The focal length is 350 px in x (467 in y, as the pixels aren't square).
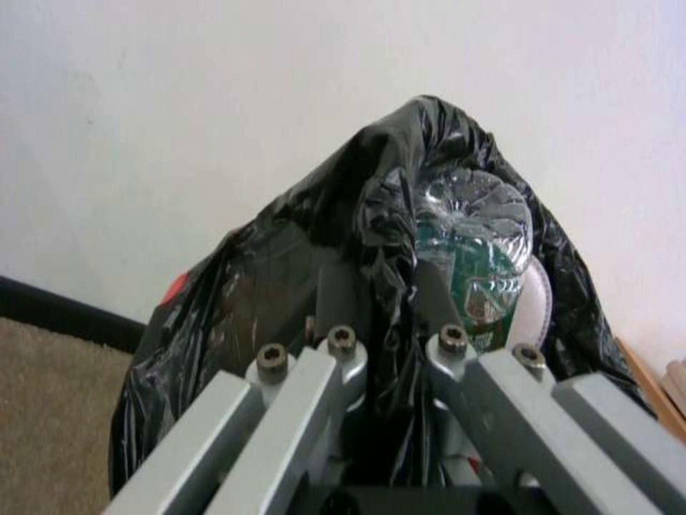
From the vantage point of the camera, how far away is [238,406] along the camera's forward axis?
77 mm

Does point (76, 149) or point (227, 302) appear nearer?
point (227, 302)

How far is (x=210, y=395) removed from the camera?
79mm

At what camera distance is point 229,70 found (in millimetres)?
349

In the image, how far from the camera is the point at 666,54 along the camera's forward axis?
0.418 meters

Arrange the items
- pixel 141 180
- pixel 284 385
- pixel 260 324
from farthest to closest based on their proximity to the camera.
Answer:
pixel 141 180
pixel 260 324
pixel 284 385

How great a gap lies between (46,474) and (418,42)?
1.903 ft

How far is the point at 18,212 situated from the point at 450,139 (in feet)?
1.584

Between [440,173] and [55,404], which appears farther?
[55,404]

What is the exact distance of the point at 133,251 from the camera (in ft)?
1.467

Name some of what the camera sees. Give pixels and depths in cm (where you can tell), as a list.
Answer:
- clear green-label bottle (474, 244)
- bag (301, 272): 13.3 cm

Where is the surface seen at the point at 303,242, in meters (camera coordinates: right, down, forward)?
(-0.015, -0.004, 0.139)

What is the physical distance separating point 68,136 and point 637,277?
0.897m

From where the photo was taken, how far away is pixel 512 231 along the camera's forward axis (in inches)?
5.56

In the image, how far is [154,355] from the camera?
124 millimetres

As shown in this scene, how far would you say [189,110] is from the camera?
36.4 cm

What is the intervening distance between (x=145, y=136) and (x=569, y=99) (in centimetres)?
49.9

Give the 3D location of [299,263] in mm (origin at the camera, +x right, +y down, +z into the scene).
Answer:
(-16, 2, 135)
